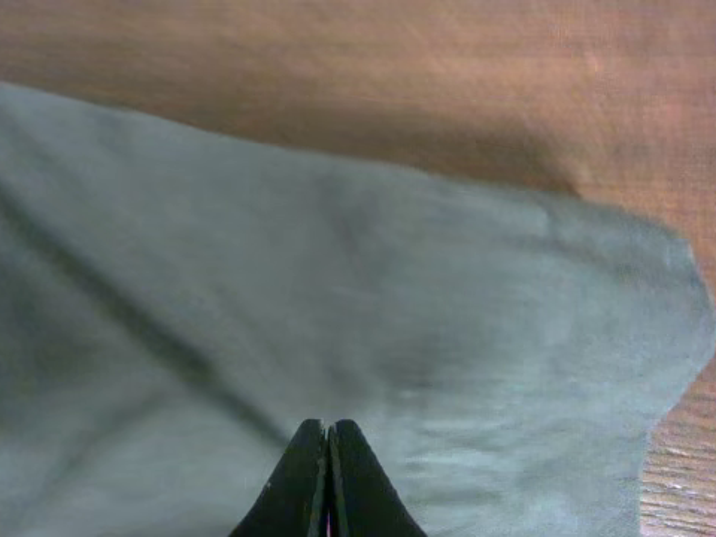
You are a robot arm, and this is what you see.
What's the distance to point (208,334) from the camera position, in cm?
Answer: 13.5 centimetres
How far off is point (427,419) from whoever took this picture, in cm?
Answer: 13.2 centimetres
How far does point (214,129) lie from the point of view of this shot, in cm?
Answer: 13.7 centimetres
Report the depth value at point (510,191). Report lengths in cm.
Answer: 13.4 centimetres
Point (225,422): more than 30 centimetres from the lens or not?
Answer: no
Tell me how far it is between point (225,422) and point (276,285). Report lengths in cm.
Answer: 4.1 centimetres
If I'm looking through this camera, how far away is point (264,352), in cm?
Answer: 13.4 centimetres
